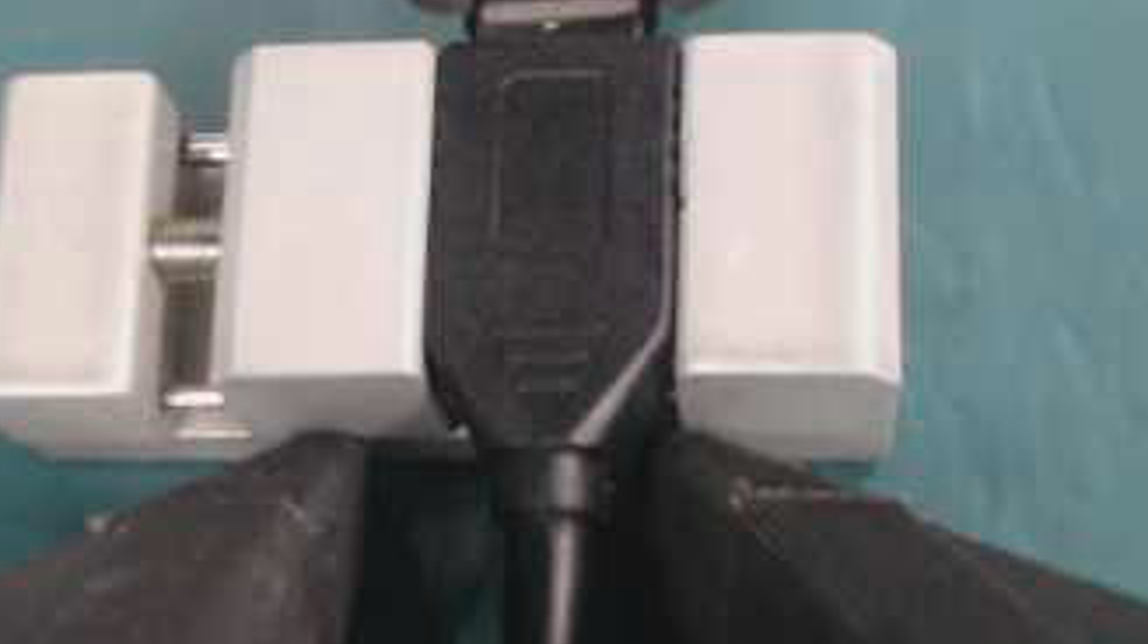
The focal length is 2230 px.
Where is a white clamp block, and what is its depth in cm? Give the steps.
Location: (323, 225)
Opposite edges: (317, 43), (328, 428)
Span in the image = sqrt((328 - 317)**2 + (428 - 43)**2) = 385 px
True span ~ 2.4 cm
Distance = focal length * true span / span in the image = 2230 * 2.4 / 385 = 13.9 cm
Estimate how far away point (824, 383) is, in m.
0.128
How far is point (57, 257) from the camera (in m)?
0.142
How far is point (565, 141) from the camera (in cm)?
13.5
